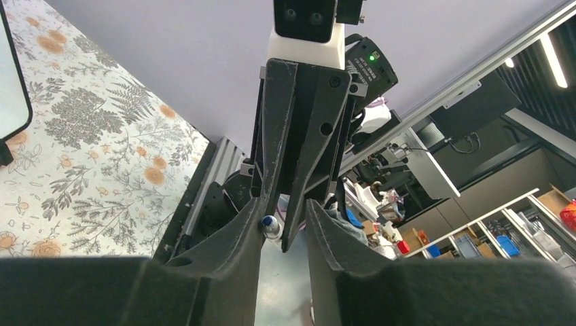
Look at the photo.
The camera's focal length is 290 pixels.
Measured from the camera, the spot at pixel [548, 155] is 395.6 centimeters away.
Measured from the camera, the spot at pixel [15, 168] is 36.2 centimeters away.
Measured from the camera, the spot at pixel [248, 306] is 9.0 centimeters away.
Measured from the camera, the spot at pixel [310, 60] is 21.4 centimeters away.
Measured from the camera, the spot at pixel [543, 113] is 354.4 centimeters away.
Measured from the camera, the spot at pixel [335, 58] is 21.3 centimeters away.
